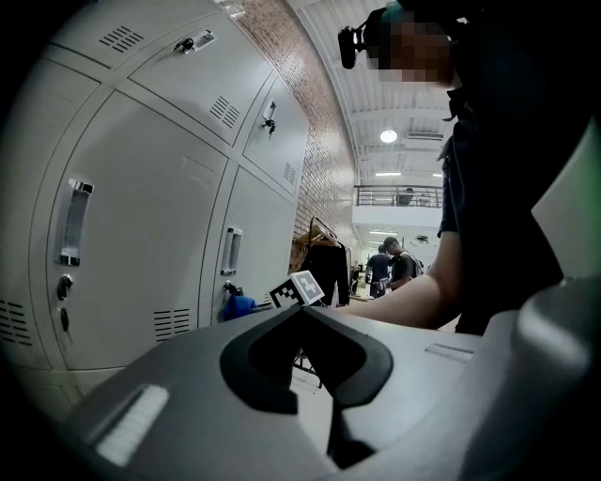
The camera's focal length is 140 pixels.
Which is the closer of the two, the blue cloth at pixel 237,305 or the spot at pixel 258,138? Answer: blue cloth at pixel 237,305
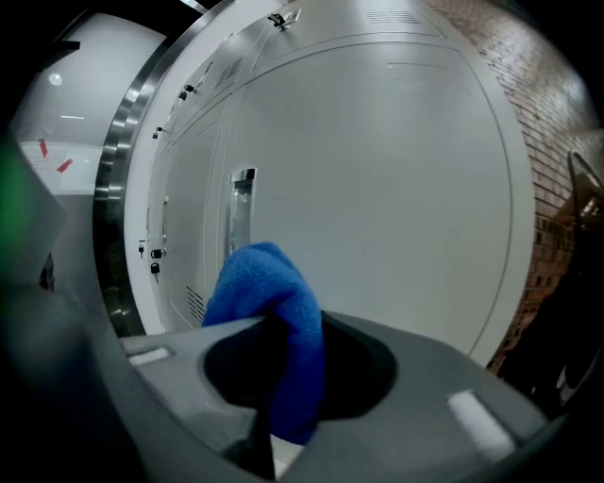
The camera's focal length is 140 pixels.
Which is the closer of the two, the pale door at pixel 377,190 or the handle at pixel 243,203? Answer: pale door
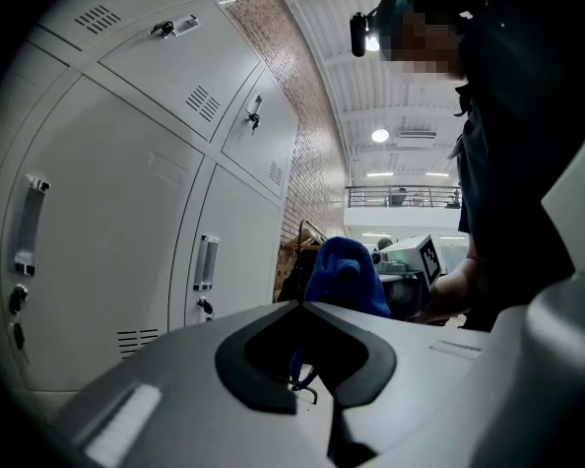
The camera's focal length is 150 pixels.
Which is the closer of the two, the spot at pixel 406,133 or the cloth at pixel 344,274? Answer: cloth at pixel 344,274
